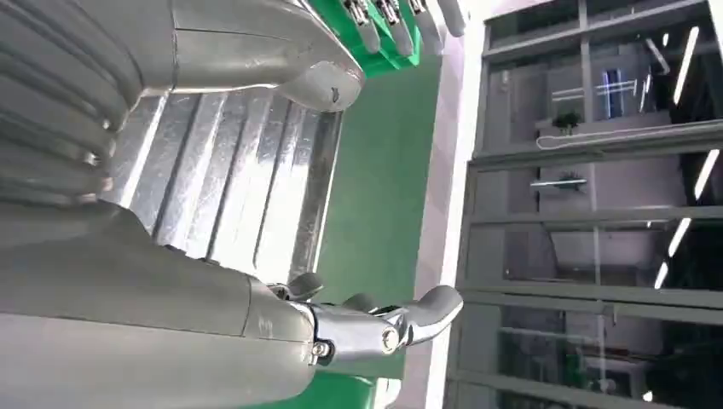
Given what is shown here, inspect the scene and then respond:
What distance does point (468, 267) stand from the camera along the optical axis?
269.6 centimetres
